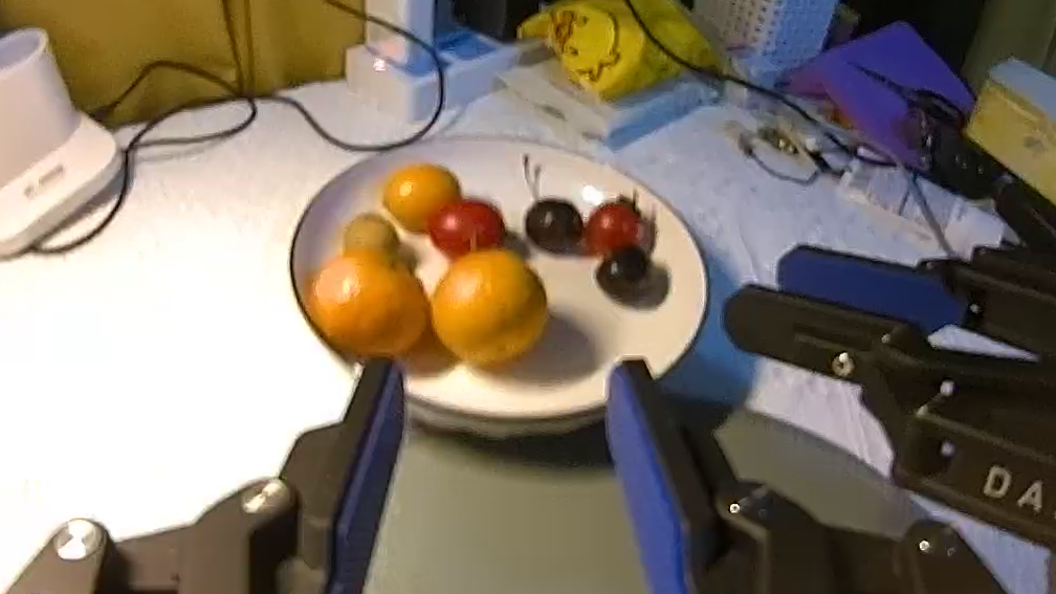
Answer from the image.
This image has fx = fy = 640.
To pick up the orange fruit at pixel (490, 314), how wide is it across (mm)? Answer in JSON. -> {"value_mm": 42}
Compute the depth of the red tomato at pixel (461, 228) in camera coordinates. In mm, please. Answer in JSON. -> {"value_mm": 281}
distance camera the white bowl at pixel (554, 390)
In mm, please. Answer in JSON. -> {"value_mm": 242}
